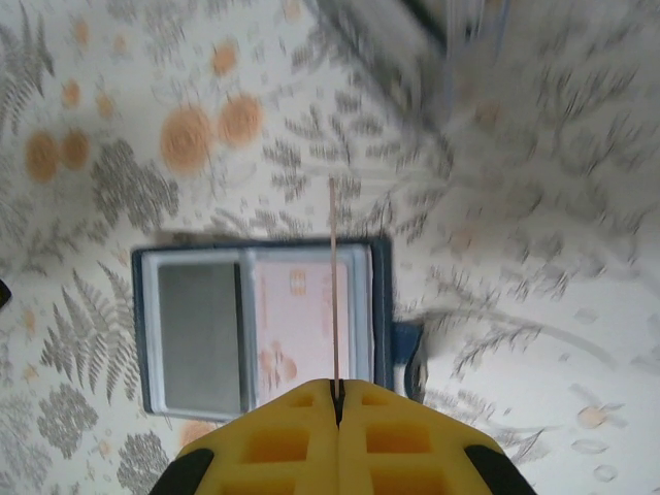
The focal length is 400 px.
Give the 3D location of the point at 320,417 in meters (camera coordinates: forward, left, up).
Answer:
(0.072, 0.002, -0.031)

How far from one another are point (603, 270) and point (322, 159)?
5.34 inches

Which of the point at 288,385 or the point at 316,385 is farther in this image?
the point at 288,385

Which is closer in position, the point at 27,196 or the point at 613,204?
the point at 613,204

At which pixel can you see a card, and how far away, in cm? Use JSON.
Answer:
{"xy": [298, 320], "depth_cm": 21.0}

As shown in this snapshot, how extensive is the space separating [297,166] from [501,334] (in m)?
0.130

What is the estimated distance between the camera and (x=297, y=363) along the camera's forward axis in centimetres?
20.9

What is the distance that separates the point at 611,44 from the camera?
0.155 meters

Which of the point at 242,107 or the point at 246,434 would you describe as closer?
the point at 246,434

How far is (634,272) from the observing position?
0.155 meters

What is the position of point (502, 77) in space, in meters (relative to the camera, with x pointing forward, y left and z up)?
(0.172, -0.073, 0.073)

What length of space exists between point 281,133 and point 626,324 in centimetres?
18.2

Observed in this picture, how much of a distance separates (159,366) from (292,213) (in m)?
0.121

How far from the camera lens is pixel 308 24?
0.208 meters

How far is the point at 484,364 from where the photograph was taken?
180 mm

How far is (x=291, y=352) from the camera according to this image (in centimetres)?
21.0

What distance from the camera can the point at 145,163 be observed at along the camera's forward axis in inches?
10.29

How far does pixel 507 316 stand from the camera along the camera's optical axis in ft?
0.574
